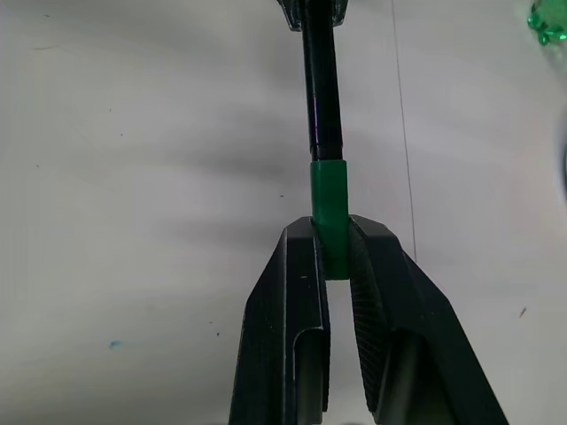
(1) The green cap at x=329, y=213 — depth? Use metres.
Solution: 0.094 m
(2) The point at x=119, y=337 is how far from the camera? Use metres.
Solution: 0.167 m
(3) How far do you reckon the point at x=412, y=172 is from the point at x=199, y=127? Use metres.
Solution: 0.181 m
(4) Distance between the point at x=133, y=343 and the green cap at x=329, y=213 please
Use metres.
Solution: 0.130 m
(5) How far does the point at x=244, y=360 lie from the point of view of this shot? Use metres.
Solution: 0.057 m
(6) Along the viewing direction, how far away is the point at x=392, y=407? Use metres.
Solution: 0.066 m
